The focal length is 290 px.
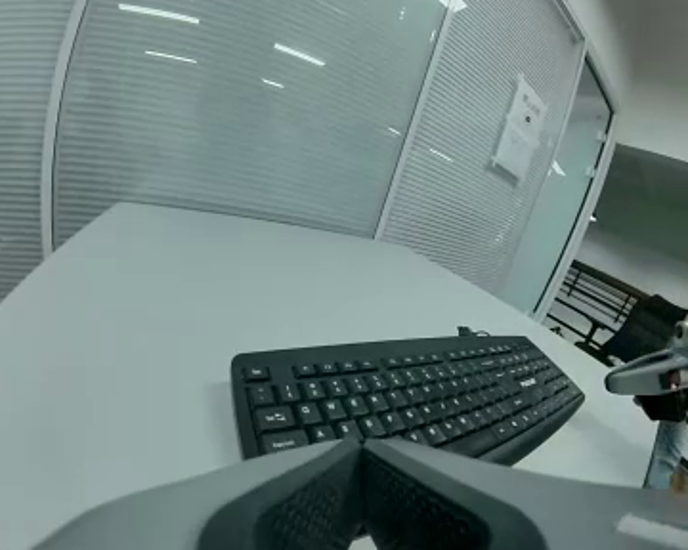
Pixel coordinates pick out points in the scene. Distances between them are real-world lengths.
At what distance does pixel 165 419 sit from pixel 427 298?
1.767 feet

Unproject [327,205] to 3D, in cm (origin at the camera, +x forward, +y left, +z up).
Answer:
(97.9, 5.6, 23.9)

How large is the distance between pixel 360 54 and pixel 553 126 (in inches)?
48.84

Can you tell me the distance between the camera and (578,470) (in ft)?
0.63

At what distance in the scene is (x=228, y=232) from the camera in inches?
27.05

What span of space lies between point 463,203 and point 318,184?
0.71 metres

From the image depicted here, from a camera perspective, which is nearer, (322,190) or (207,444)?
(207,444)

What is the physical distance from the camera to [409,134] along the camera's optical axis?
0.99m

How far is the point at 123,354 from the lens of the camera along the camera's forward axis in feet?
0.78

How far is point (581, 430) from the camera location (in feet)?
0.83

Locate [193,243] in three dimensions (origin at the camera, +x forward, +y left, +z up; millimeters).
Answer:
(554, 302, 67)

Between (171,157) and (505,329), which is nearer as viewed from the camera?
(505,329)

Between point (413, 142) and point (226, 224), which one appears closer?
point (226, 224)

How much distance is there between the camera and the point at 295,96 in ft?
2.57

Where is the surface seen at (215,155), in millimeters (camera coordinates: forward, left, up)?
(755, 359, 336)

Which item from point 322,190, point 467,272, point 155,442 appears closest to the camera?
point 155,442

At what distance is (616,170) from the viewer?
2.05 meters

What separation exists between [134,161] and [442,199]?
3.638 ft

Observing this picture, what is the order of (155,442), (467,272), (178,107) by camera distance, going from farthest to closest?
(467,272)
(178,107)
(155,442)

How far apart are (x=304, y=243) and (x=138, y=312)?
1.676ft

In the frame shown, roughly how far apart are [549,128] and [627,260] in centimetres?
257.6

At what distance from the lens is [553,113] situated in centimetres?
127.5

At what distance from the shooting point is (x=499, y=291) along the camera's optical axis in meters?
1.72
